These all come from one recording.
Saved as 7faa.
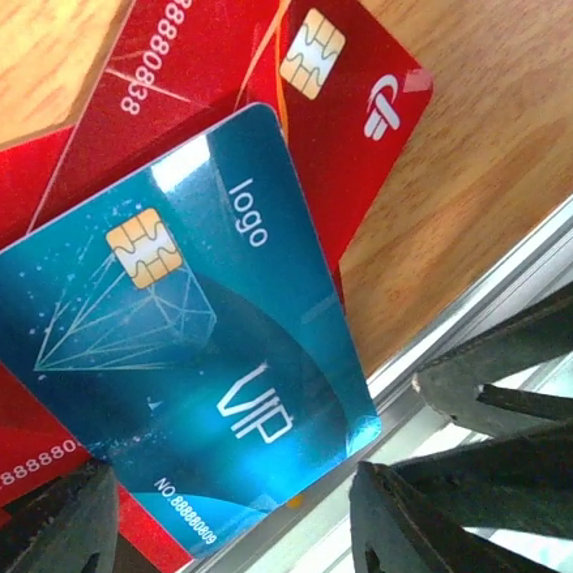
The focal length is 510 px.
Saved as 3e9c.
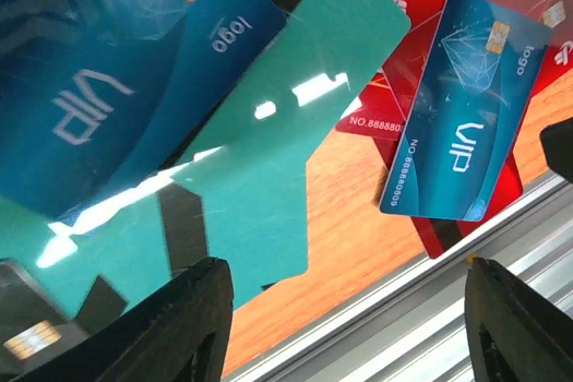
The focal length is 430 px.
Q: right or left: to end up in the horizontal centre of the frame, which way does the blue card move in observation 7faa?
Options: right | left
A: right
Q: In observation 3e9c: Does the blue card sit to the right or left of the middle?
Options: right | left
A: right
